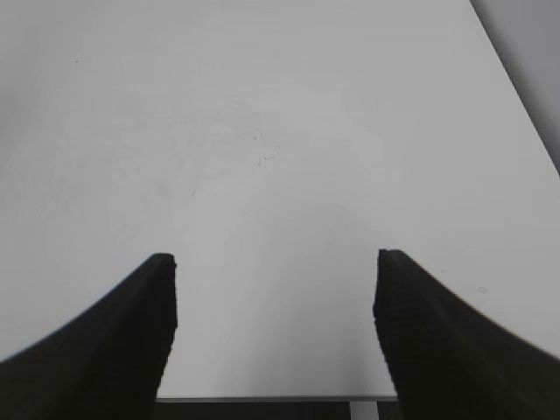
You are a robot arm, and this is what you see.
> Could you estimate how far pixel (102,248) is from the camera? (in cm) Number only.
39.5
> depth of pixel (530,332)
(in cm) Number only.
34.9
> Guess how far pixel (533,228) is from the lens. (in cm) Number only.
40.7
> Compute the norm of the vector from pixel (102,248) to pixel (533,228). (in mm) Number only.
401
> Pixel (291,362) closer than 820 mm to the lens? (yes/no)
Yes.
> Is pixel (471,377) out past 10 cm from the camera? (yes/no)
No.
